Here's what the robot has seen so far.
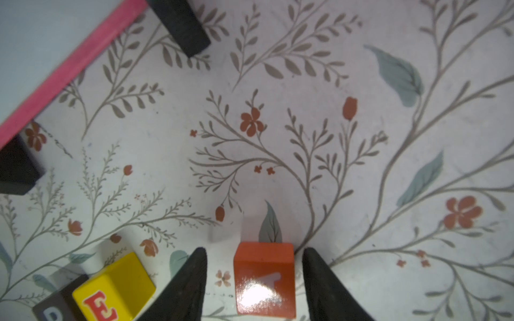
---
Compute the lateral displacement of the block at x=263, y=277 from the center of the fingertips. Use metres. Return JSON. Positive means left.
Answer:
{"left_m": -0.004}
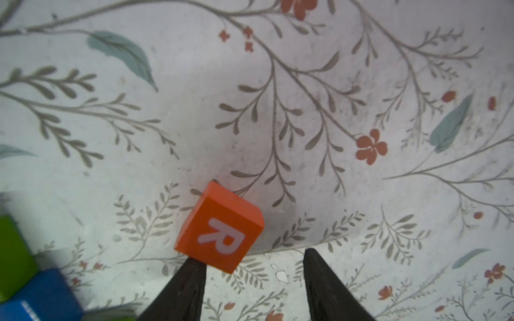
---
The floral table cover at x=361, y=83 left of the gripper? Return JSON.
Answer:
{"result": false}
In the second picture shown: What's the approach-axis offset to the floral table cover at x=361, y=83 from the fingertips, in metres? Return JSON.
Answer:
{"result_m": 0.032}
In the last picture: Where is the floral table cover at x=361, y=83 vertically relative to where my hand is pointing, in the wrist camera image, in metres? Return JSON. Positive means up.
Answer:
{"up_m": 0.079}
